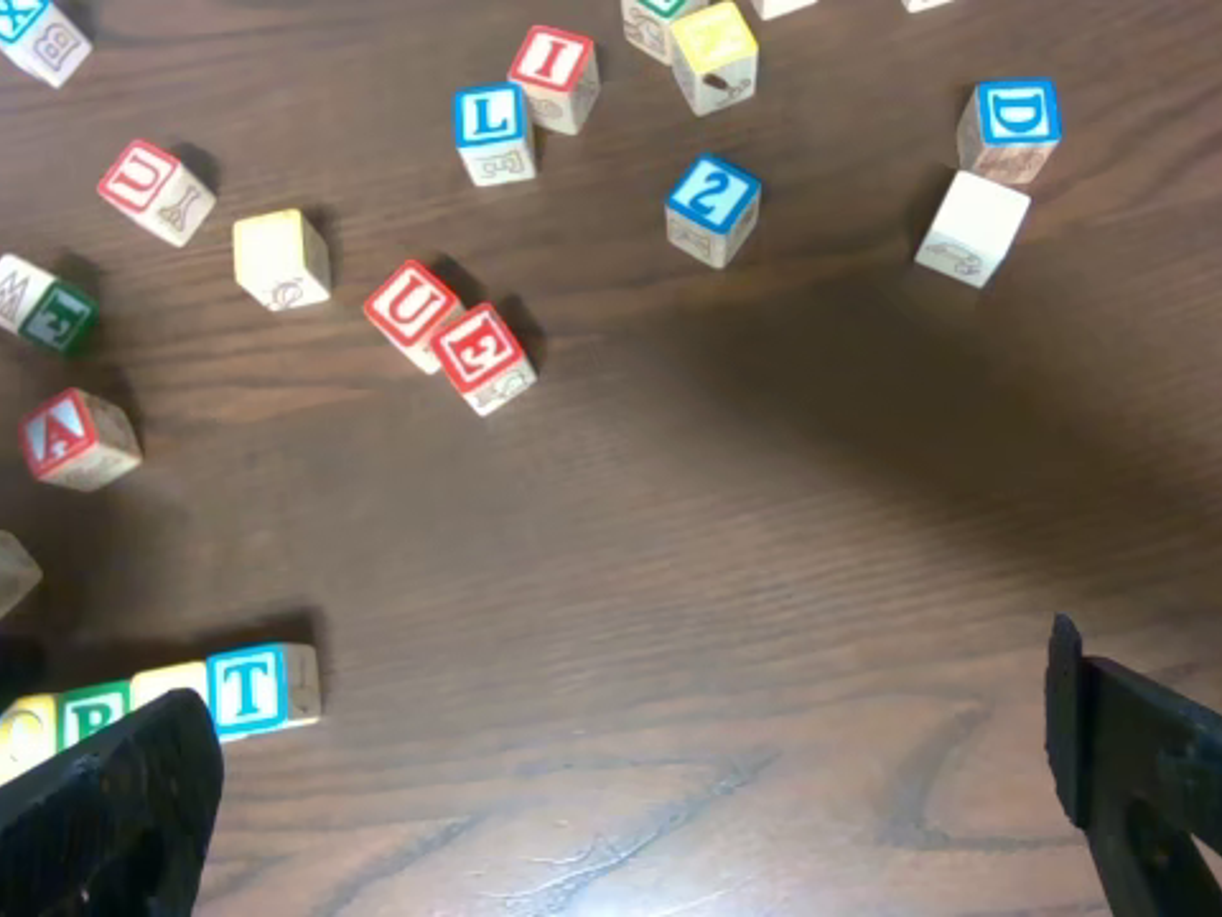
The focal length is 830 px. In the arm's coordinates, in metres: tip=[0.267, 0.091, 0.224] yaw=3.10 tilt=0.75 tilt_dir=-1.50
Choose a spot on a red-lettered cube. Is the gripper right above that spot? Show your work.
Red-lettered cube: at (479, 352)
Going straight down, the gripper lands at: (685, 733)
Offset right in the picture: about -0.078 m
Offset up in the picture: about 0.144 m
Picture right, in the arm's axes = (cos(yaw), sin(yaw)) = (cos(3.10), sin(3.10)) = (-0.999, 0.042)
Picture up, in the arm's axes = (-sin(yaw), cos(yaw)) = (-0.042, -0.999)
Move = offset right * picture right + offset up * picture up = -0.078 * (-0.999, 0.042) + 0.144 * (-0.042, -0.999) = (0.072, -0.147) m
Goal = tip + move = (0.267, 0.091) + (0.072, -0.147) = (0.339, -0.056) m
Distance to move = sqrt(0.072^2 + (-0.147)^2) = 0.164 m
Lined up (within 0.02 m)? 0.164 >= 0.02, so no
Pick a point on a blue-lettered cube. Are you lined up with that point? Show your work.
Blue-lettered cube: at (490, 105)
Going straight down, the gripper lands at: (685, 733)
Offset right in the picture: about -0.079 m
Offset up in the picture: about 0.259 m
Picture right, in the arm's axes = (cos(yaw), sin(yaw)) = (cos(3.10), sin(3.10)) = (-0.999, 0.042)
Picture up, in the arm's axes = (-sin(yaw), cos(yaw)) = (-0.042, -0.999)
Move = offset right * picture right + offset up * picture up = -0.079 * (-0.999, 0.042) + 0.259 * (-0.042, -0.999) = (0.068, -0.262) m
Goal = tip + move = (0.267, 0.091) + (0.068, -0.262) = (0.335, -0.171) m
Distance to move = sqrt(0.068^2 + (-0.262)^2) = 0.271 m
Lined up (within 0.02 m)? 0.271 >= 0.02, so no
